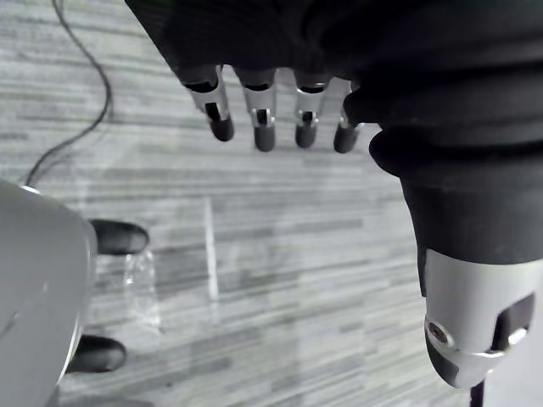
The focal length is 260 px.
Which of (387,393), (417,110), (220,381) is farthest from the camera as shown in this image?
(387,393)

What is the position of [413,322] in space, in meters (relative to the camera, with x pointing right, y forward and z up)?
(0.474, 0.902, -0.390)

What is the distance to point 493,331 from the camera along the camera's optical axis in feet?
0.24

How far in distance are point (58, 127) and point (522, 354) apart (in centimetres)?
147.4

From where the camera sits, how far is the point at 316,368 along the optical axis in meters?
0.73

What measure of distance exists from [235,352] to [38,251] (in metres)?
0.59

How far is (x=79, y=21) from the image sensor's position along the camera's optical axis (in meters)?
0.49

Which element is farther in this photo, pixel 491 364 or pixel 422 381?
pixel 422 381

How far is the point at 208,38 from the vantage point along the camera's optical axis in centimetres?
6.4

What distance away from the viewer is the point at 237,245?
62.0 cm

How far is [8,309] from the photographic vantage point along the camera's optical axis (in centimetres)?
10.8

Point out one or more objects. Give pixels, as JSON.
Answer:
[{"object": "clear plastic scrap", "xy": [141, 279]}]

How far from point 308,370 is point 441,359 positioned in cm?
73.0

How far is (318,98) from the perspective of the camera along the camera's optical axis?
0.363 feet

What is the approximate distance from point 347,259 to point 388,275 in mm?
183

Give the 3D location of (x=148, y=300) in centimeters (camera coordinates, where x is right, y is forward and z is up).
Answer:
(-27.2, 54.1, -18.8)

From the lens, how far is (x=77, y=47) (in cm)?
48.7
